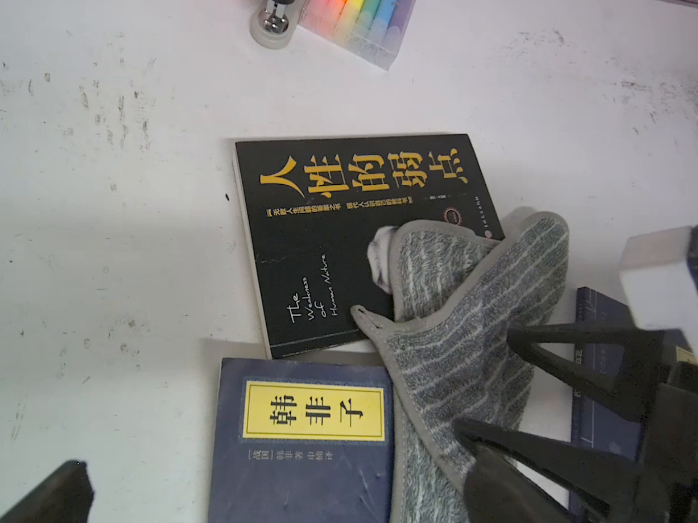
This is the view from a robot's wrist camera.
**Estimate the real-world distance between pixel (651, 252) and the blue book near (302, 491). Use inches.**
Around 7.9 inches

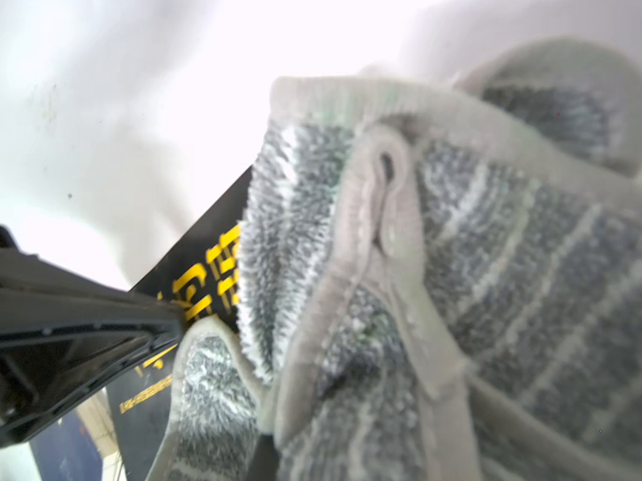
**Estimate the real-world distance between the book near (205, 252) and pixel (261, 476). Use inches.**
Around 3.6 inches

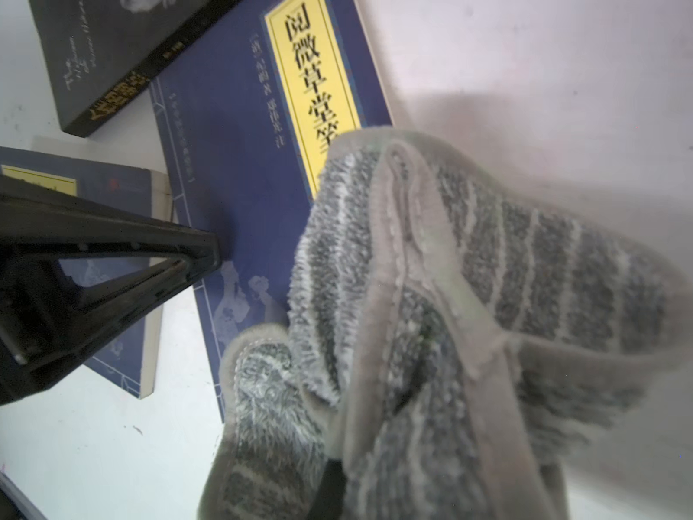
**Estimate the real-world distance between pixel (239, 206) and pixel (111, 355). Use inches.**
Around 5.4 inches

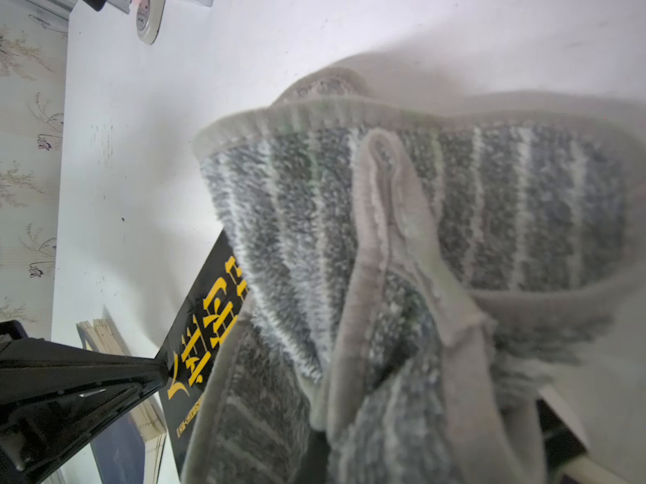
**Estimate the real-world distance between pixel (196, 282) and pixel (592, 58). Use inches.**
Around 8.4 inches

